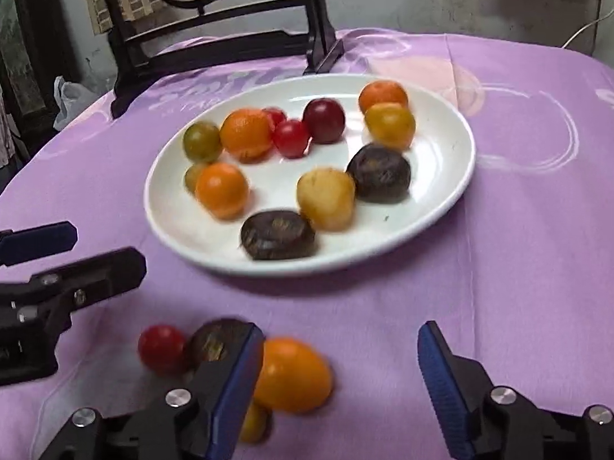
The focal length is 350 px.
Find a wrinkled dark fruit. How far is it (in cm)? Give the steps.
Position in the image: (273, 233)
Edges: (240, 236), (314, 233)
Apparent size = √((314 - 240)² + (236 - 233)²) = 74 px
Real size ≈ 4.3 cm
Depth = focal length × real size / apparent size = 350 × 4.3 / 74 = 20.3 cm
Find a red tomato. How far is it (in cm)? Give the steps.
Position in the image: (289, 137)
Edges: (276, 147), (308, 131)
Apparent size = √((308 - 276)² + (147 - 131)²) = 36 px
Real size ≈ 2.9 cm
Depth = focal length × real size / apparent size = 350 × 2.9 / 36 = 28.2 cm
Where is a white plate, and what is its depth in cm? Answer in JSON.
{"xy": [442, 152], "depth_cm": 25.7}
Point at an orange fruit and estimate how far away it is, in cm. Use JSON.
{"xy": [295, 376], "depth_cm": 14.0}
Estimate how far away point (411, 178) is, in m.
0.247
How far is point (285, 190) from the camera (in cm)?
25.5
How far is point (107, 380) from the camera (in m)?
0.167
